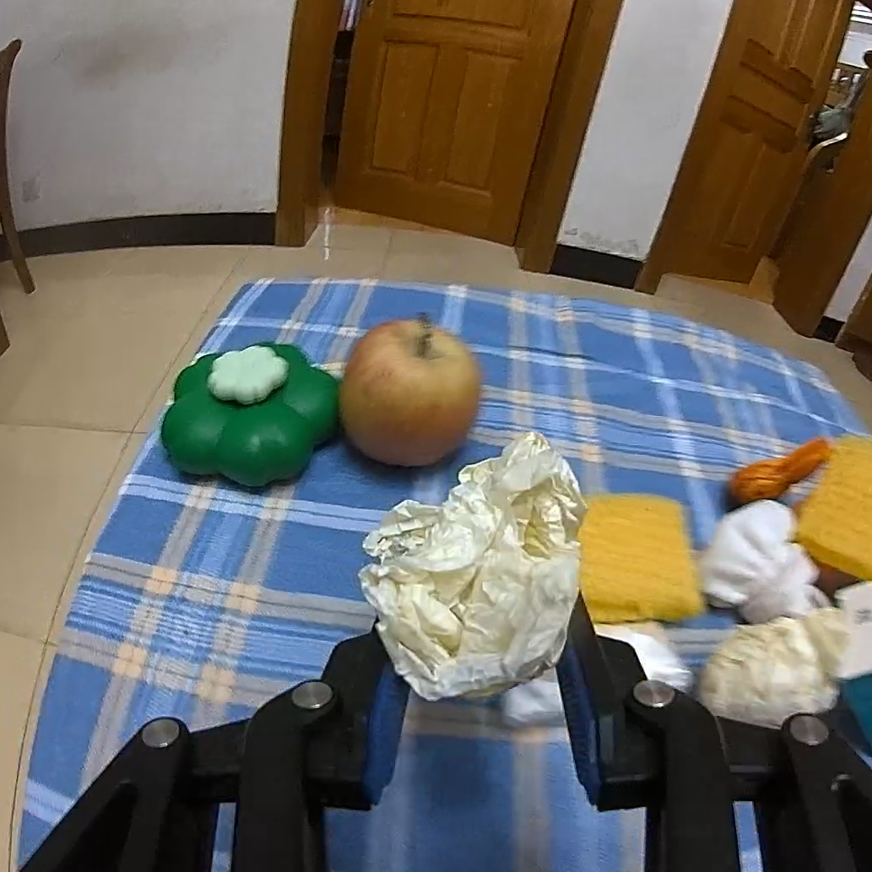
What's nearer the camera in this picture, the green flower-shaped case or the cloth?
Answer:
cloth
How wide do my fingers need to spread to hold the smooth apple, in m?
Answer:
0.063
Give me the depth of the smooth apple. Give it in m.
Answer:
0.213
